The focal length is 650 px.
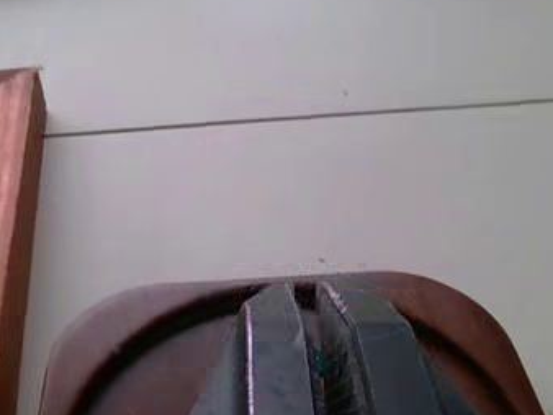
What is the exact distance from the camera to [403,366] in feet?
0.233

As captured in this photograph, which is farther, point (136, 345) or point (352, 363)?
point (136, 345)

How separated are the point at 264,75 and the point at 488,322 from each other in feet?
0.390

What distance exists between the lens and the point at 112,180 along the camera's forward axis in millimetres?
175

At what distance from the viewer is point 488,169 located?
0.616 feet

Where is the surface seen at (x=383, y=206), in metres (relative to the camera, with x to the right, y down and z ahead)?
(0.028, 0.000, 0.173)

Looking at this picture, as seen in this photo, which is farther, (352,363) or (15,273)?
(15,273)

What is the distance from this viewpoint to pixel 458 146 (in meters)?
0.195

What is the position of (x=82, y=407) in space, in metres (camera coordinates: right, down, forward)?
(-0.035, 0.036, 0.111)

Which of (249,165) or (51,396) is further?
(249,165)

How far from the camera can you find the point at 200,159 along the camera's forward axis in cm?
18.4

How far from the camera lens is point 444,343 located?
0.128 m

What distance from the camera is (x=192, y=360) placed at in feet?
0.394

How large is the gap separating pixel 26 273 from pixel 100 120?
6.7cm

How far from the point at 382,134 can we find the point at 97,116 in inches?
3.41

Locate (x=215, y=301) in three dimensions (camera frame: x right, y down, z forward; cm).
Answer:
(-1.2, 1.9, 13.0)

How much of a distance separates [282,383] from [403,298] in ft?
0.231

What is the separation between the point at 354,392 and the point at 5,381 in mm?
80

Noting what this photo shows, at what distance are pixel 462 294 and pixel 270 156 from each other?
0.236 feet

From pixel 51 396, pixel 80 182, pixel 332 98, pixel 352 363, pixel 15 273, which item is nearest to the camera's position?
pixel 352 363

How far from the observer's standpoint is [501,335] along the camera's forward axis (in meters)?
0.130

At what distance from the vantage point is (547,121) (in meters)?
0.206

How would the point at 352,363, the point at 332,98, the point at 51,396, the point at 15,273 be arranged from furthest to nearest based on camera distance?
the point at 332,98
the point at 15,273
the point at 51,396
the point at 352,363
